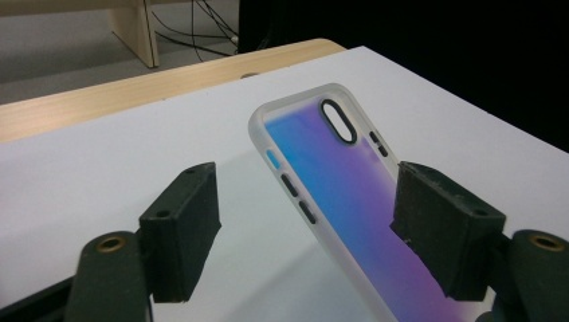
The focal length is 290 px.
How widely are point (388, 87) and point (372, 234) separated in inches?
14.46

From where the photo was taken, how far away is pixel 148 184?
25.3 cm

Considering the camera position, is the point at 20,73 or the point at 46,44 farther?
the point at 46,44

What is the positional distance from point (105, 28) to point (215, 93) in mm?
1962

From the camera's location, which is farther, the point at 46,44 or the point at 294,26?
the point at 46,44

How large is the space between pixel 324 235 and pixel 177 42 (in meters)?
1.985

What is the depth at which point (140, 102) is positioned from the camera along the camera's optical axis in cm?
36.4

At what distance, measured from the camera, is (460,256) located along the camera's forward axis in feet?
0.235

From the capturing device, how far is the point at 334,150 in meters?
0.155

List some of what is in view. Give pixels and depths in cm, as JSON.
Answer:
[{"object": "translucent iridescent phone case", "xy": [349, 195], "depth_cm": 14.7}]

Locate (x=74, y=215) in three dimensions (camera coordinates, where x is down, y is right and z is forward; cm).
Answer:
(4.2, -16.0, 22.1)

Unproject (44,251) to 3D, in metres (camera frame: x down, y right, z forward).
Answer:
(0.062, -0.163, 0.198)

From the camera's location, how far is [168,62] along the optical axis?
1640 mm

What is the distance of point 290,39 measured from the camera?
1405 mm

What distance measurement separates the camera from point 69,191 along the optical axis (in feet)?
0.771

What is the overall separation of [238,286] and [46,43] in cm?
205.2

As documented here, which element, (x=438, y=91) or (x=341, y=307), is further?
(x=438, y=91)

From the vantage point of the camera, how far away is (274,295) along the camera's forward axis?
0.205 metres
